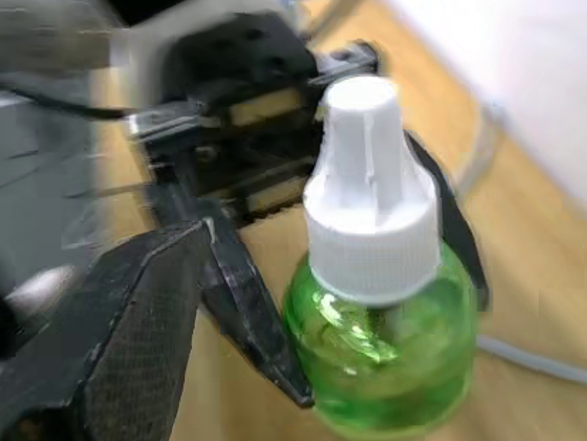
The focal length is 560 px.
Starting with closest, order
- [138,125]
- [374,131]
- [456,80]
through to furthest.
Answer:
[374,131] < [138,125] < [456,80]

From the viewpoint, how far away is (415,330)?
0.107 meters

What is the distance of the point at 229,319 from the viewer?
125mm

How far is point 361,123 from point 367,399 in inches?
2.18

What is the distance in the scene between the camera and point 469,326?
0.114 m

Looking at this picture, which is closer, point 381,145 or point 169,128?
point 381,145

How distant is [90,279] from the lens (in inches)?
3.04

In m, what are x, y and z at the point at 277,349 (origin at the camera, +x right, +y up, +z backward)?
(-0.003, -0.026, -0.118)

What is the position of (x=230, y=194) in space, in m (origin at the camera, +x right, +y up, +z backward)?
(-0.019, 0.008, -0.174)

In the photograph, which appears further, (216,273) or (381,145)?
(216,273)

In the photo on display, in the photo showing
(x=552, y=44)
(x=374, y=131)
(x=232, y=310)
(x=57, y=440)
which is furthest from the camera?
(x=552, y=44)

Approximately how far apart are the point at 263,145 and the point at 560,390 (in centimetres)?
19.7

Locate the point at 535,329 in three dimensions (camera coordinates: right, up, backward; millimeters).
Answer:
(127, -58, -284)

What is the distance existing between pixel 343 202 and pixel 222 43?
81mm

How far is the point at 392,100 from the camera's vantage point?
8.9 cm

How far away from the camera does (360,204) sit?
0.323 feet

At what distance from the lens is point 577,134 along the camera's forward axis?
0.348m

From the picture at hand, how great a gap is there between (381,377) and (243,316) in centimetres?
3.3

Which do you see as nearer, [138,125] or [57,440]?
[57,440]

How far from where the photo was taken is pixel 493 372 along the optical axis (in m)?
0.274

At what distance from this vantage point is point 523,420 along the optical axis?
25.6 centimetres

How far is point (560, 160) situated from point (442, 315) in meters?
0.303

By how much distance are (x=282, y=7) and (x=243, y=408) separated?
20.1 centimetres
